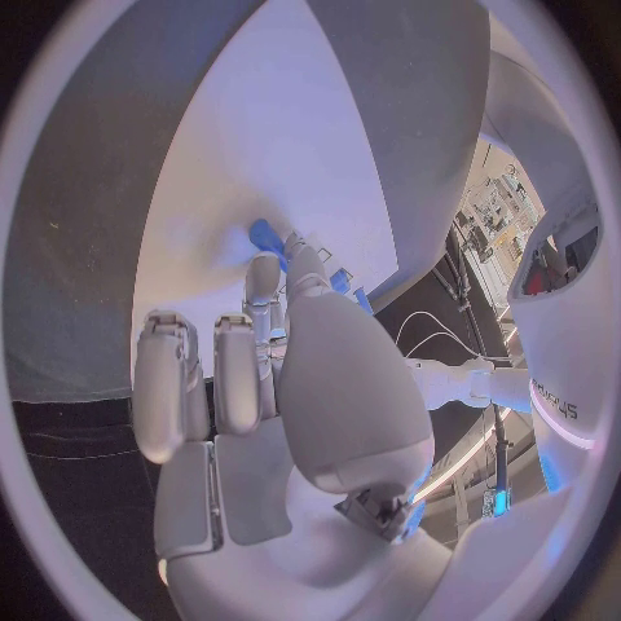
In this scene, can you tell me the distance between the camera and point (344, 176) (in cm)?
10.8

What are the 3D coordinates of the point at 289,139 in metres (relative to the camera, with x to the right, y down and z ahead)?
(-0.008, -0.070, 0.073)

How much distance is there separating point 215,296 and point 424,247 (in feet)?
1.36

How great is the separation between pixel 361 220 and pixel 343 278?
0.166ft

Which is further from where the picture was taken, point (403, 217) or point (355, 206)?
point (403, 217)

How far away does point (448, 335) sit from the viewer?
593 millimetres

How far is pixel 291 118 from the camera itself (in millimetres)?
65

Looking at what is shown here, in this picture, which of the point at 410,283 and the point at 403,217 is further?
the point at 410,283

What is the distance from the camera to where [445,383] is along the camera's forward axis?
1.160 ft

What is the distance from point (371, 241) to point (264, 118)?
16.9cm

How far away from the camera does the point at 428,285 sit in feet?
2.13

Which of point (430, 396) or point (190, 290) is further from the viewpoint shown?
point (430, 396)

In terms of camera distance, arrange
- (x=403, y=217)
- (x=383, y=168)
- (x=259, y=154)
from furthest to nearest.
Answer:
(x=403, y=217), (x=383, y=168), (x=259, y=154)

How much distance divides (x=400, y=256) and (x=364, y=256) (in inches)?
5.02

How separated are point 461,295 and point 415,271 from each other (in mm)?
349

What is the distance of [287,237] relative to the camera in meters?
0.13

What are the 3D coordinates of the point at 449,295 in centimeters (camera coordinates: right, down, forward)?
(63.2, -4.7, 60.0)

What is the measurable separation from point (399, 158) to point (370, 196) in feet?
0.12

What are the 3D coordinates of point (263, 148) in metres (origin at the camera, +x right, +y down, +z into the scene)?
(-0.020, -0.064, 0.072)

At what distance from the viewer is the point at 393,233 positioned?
0.21 m

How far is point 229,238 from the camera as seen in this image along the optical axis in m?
0.10

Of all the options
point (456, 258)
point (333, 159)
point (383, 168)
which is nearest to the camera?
point (333, 159)

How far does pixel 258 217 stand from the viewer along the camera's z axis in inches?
4.08
